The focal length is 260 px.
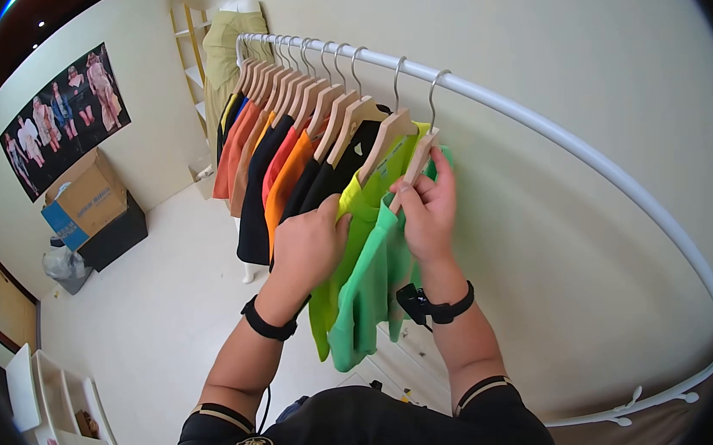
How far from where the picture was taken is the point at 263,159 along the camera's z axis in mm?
428

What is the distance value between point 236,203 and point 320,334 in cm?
34.2

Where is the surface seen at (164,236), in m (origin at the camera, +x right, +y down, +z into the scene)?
(-1.607, 0.134, 1.773)

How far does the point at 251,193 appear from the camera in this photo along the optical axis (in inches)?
17.76

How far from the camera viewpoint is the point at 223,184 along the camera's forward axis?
1.949 feet

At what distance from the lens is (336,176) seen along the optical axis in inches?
15.77

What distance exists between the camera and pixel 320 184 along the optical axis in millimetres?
382

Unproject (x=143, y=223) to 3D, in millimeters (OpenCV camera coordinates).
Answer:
(-1954, 35, 1841)

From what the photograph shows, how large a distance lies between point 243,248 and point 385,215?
38.9 centimetres

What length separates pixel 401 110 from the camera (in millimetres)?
343

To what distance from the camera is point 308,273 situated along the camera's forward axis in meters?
0.289

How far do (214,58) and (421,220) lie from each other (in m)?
1.170

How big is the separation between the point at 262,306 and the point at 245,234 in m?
0.266

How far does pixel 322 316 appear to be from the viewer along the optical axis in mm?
414

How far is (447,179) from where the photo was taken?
29.9 cm

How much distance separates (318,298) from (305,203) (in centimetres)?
14.8

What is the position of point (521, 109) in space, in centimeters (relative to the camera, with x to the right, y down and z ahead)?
(15.8, -10.5, 19.8)
